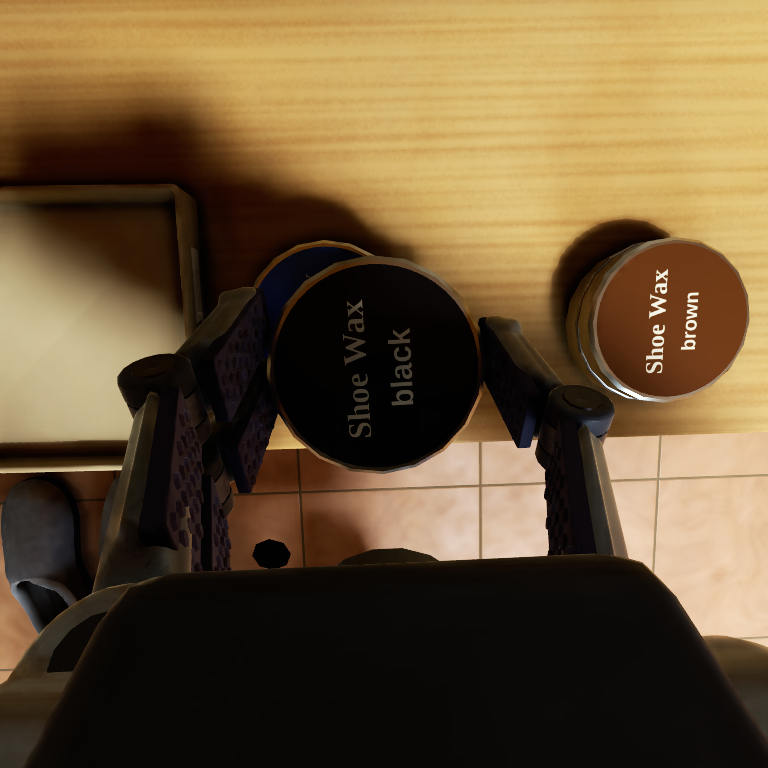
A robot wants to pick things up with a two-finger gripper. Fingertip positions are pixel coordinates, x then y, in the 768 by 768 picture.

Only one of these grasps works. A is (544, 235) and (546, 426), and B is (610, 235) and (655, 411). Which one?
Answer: B

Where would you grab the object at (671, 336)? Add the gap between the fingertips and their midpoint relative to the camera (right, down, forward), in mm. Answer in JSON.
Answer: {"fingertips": [[641, 415], [643, 225]], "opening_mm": 90, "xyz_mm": [123, -29, 195]}

